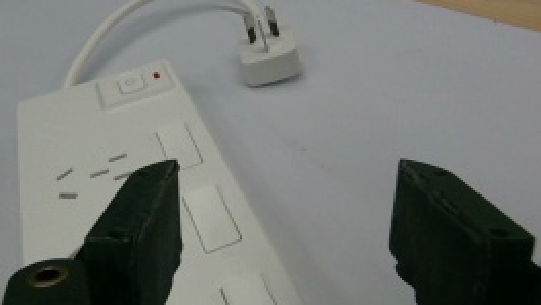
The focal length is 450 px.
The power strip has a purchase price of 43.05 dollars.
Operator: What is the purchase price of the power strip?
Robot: The power strip's purchase price is 43.05 dollars.
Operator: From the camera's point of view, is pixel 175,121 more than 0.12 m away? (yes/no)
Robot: yes
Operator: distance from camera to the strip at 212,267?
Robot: 0.148 m
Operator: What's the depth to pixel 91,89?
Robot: 0.232 m
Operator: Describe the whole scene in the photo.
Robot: A white power strip lies on a pale surface, with its cord curving behind it to a white plug. Two dark gripper fingers reach in from the lower left and lower right. A bit of brown, wood-like surface shows in the top right corner.
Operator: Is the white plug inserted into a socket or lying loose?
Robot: The plug is lying loose, with its prongs exposed.
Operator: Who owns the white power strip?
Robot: Can't tell from the photo.
